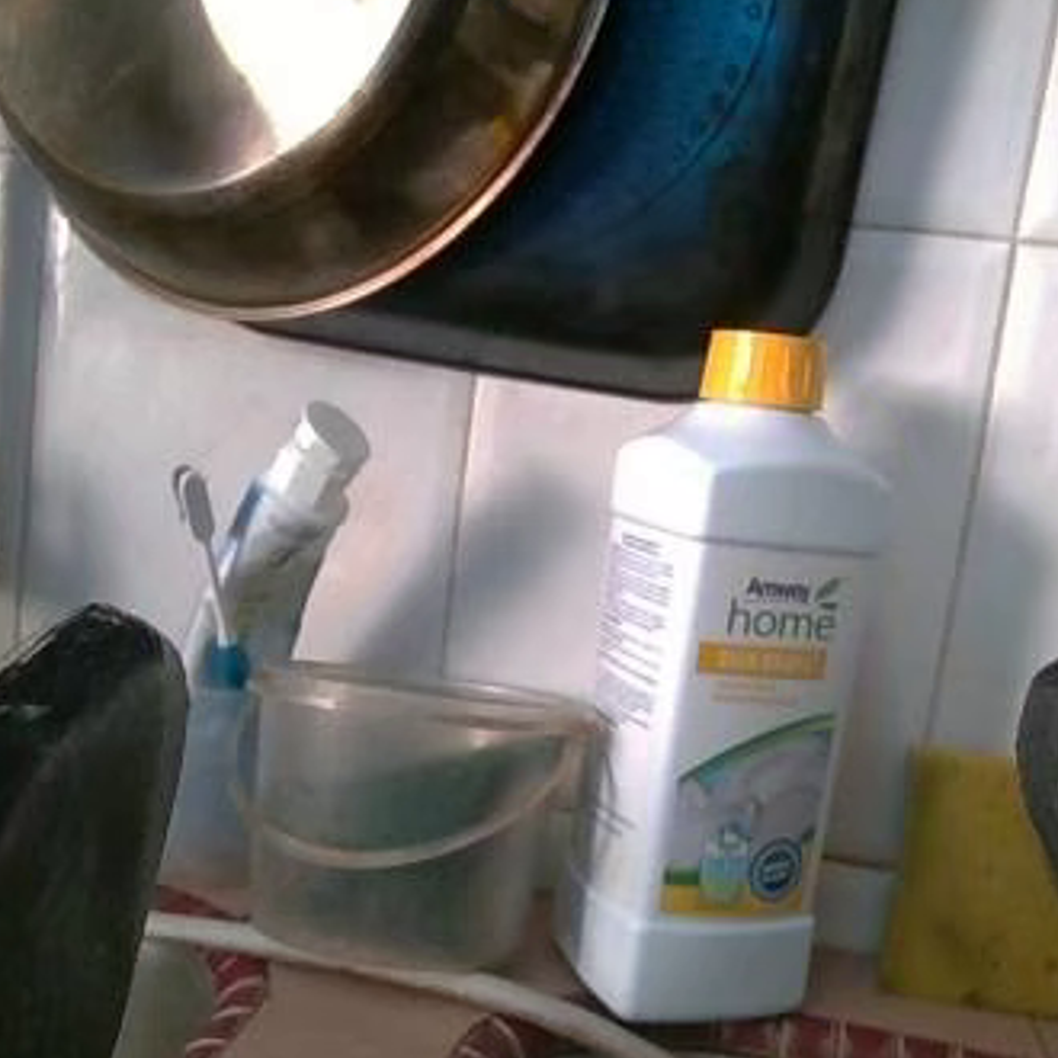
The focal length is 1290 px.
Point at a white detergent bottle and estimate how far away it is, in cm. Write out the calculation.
Pixel: (716, 687)
Opposite edges: (688, 1020), (769, 339)
Size in the image = √((769 - 688)² + (1020 - 339)²) = 686 px
Actual size ≈ 22.5 cm
Distance from the camera = focal length × actual size / size in the image = 1290 × 22.5 / 686 = 42.3 cm
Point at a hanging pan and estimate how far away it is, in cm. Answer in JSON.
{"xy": [283, 52], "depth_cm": 42.0}
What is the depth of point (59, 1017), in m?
0.075
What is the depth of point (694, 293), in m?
0.445
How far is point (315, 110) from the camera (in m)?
0.418
